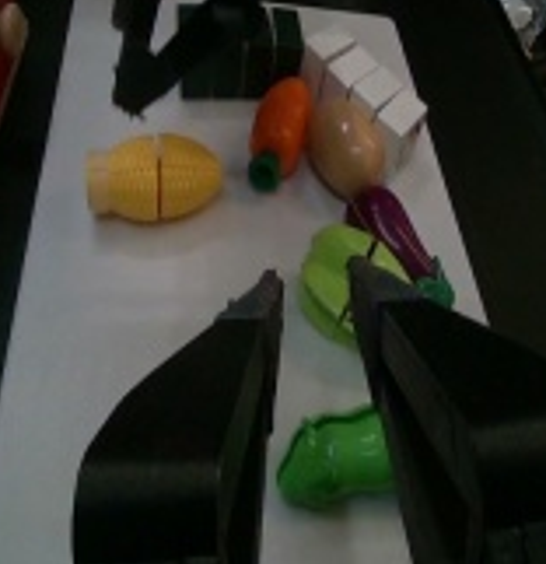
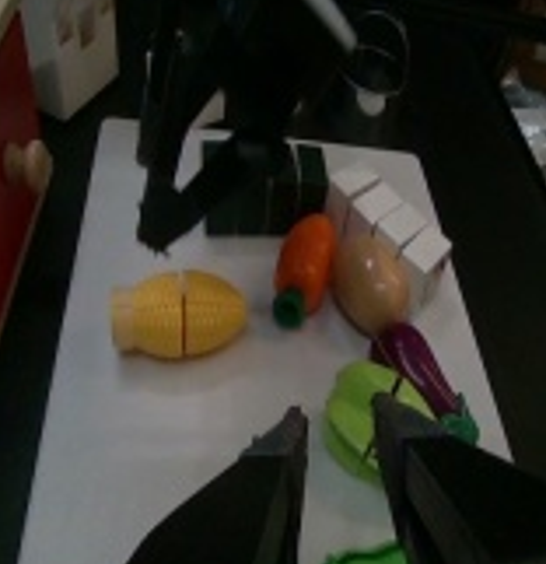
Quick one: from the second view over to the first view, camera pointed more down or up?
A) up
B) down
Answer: B
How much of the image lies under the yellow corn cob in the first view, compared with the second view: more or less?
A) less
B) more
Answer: B
